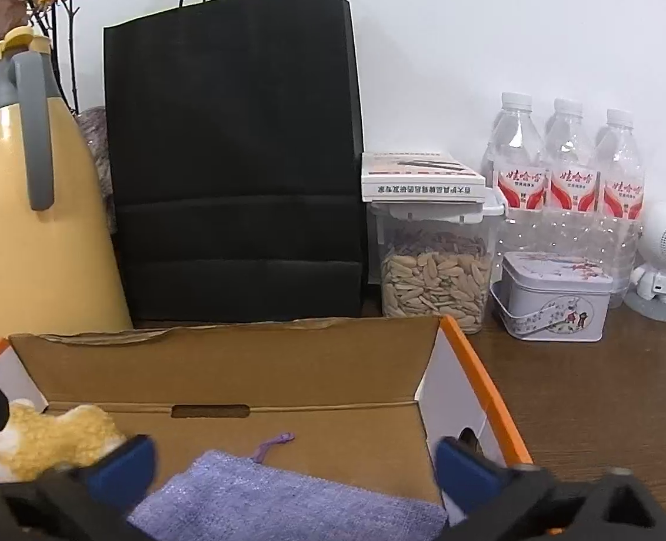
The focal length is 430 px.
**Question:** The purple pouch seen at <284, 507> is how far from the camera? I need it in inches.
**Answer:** I'd estimate 7.8 in.

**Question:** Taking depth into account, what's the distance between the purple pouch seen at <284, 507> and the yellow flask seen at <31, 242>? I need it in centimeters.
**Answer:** Around 27.2 cm.

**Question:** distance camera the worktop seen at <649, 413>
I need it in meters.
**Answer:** Maybe 0.265 m.

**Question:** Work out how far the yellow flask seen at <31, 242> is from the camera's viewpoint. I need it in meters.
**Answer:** Around 0.285 m.

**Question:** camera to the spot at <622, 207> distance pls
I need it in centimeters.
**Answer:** The depth is 39.5 cm.

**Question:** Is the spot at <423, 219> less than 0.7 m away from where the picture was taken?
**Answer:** Yes

